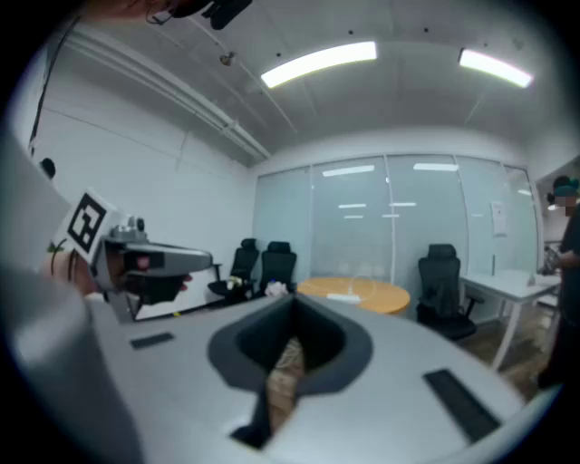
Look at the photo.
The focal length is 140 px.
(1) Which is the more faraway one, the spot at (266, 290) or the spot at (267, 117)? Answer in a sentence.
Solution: As for the spot at (266, 290) and the spot at (267, 117), the farther away is the spot at (267, 117).
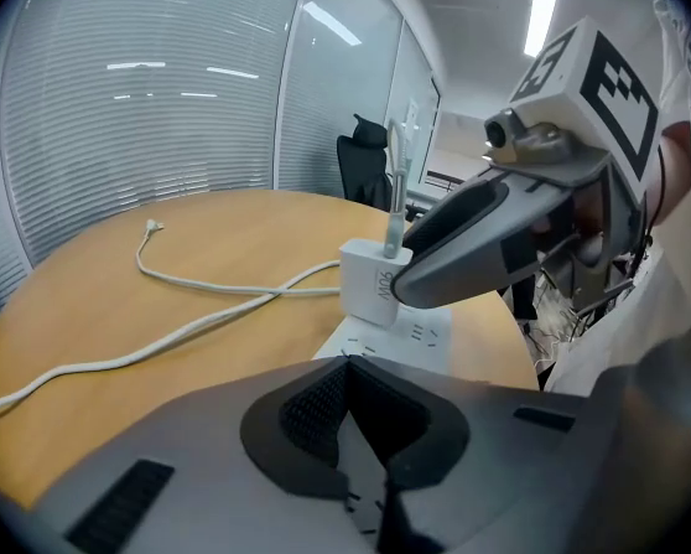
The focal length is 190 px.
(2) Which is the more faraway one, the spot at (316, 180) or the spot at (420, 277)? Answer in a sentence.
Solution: As for the spot at (316, 180) and the spot at (420, 277), the farther away is the spot at (316, 180).
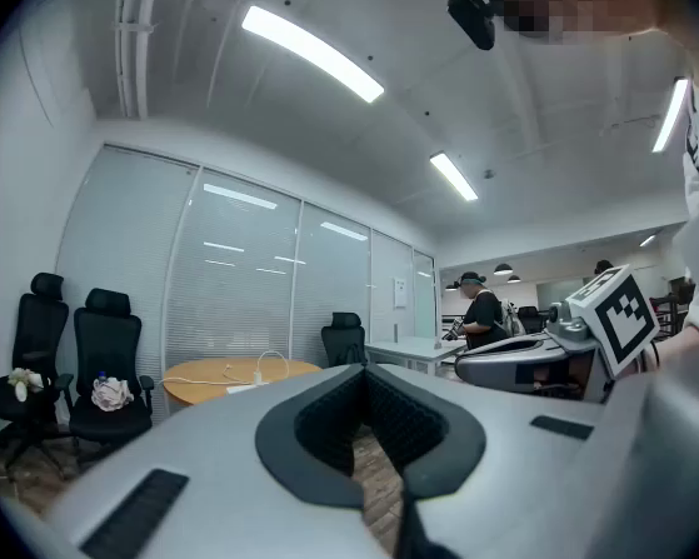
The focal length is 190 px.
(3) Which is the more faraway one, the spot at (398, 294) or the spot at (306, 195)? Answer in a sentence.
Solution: As for the spot at (398, 294) and the spot at (306, 195), the farther away is the spot at (398, 294).
